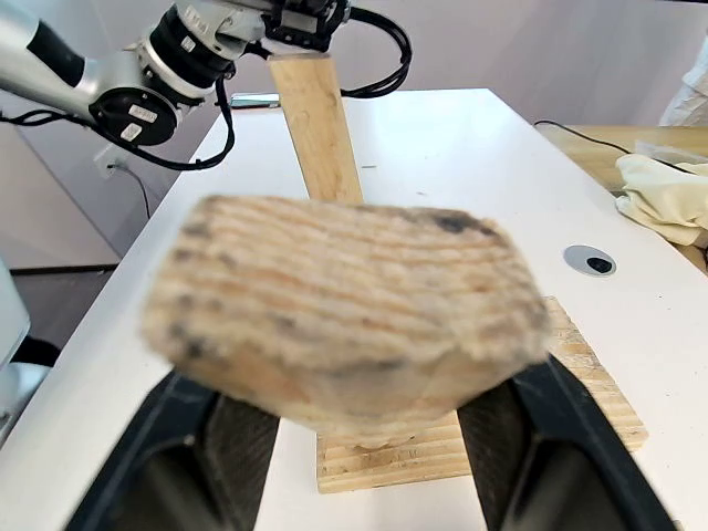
What distance is there between the spot at pixel (667, 189) and the spot at pixel (121, 116)? In cm, please. Roughly is fine.
=> 63 cm
What distance is there between the spot at pixel (65, 371) and the spot at pixel (470, 445)? In cm, please. Roughly is fine.
=> 37 cm
What distance is there between the spot at pixel (585, 368) and the spot at pixel (607, 304)? In cm, please. Roughly is fine.
=> 12 cm
Which is closer to where the photo was taken from, the spot at pixel (121, 116) or the spot at pixel (667, 189)?
=> the spot at pixel (121, 116)
Is the gap between the camera and the spot at pixel (585, 368) smaller than 10 cm?
=> nope
